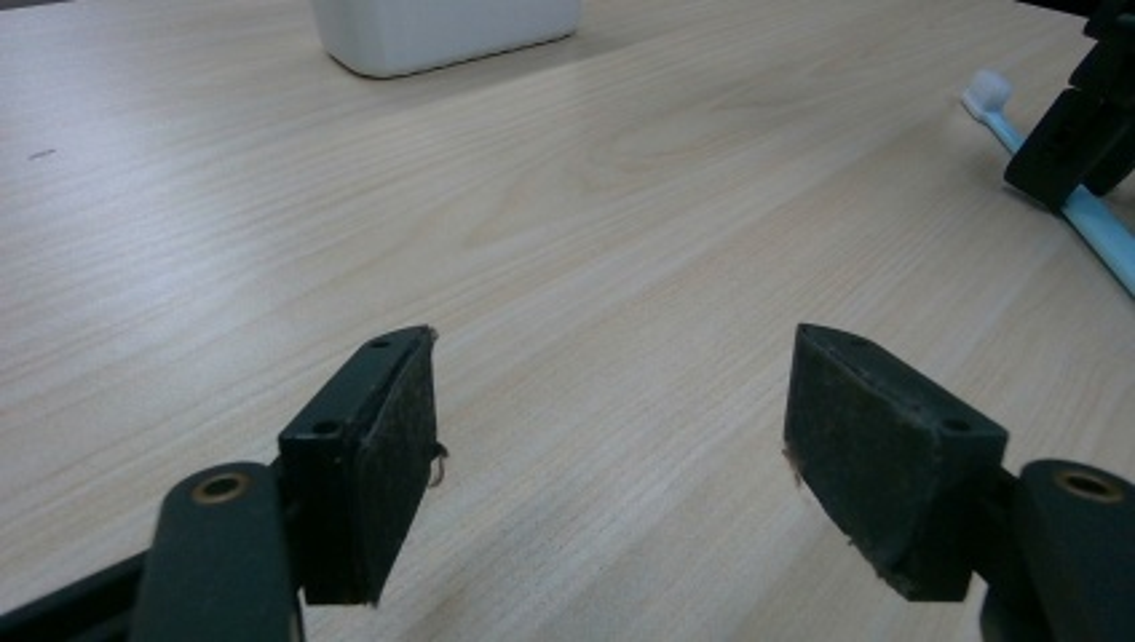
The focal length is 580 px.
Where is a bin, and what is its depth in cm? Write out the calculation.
Pixel: (443, 33)
Endpoints: (322, 38), (558, 38)
Apparent size = 558 - 322 = 236 px
True size ≈ 12.5 cm
Distance = focal length * true size / apparent size = 580 * 12.5 / 236 = 30.7 cm
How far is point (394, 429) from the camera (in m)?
0.08
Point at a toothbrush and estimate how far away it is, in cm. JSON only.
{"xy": [1080, 207], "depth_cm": 22.5}
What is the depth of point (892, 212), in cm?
23.0
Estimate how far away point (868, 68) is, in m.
0.34
